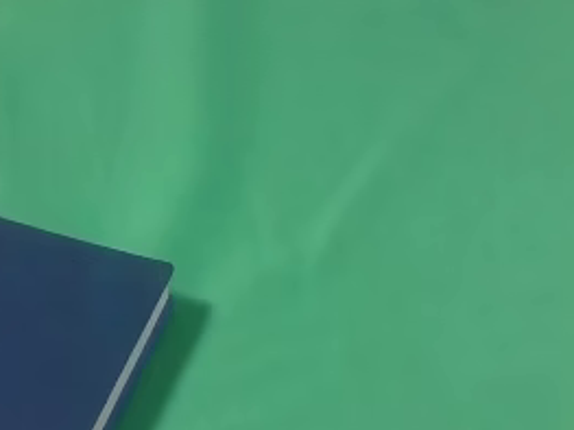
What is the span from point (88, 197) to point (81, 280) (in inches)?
2.32

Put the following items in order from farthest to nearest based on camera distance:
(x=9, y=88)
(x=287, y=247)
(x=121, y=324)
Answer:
1. (x=9, y=88)
2. (x=287, y=247)
3. (x=121, y=324)

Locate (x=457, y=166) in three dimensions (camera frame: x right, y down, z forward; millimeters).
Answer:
(62, -18, 501)

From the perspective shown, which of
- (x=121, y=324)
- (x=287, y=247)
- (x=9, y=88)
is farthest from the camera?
(x=9, y=88)

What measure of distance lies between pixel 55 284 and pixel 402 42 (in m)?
0.189

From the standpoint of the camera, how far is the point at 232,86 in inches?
20.76

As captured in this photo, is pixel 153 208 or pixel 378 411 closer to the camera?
pixel 378 411

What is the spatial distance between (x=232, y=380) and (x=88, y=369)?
5.0cm

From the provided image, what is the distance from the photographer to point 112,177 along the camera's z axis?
49.4cm

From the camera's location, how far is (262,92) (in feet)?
1.722

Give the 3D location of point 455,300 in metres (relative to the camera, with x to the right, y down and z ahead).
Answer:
(0.057, 0.029, 0.461)

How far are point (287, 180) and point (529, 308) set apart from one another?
0.325 ft

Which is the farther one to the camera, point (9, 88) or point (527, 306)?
point (9, 88)

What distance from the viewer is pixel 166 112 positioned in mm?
518

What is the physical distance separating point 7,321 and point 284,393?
9.3 cm

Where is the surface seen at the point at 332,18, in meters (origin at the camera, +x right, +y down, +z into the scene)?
(0.019, -0.081, 0.554)

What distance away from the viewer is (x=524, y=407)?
0.434 m

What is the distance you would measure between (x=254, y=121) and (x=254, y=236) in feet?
0.191

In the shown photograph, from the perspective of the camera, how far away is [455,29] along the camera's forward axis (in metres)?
0.551

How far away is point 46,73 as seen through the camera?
53.0cm

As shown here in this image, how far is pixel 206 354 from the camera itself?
44.4 cm

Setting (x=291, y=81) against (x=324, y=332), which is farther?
(x=291, y=81)

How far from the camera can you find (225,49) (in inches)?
21.31
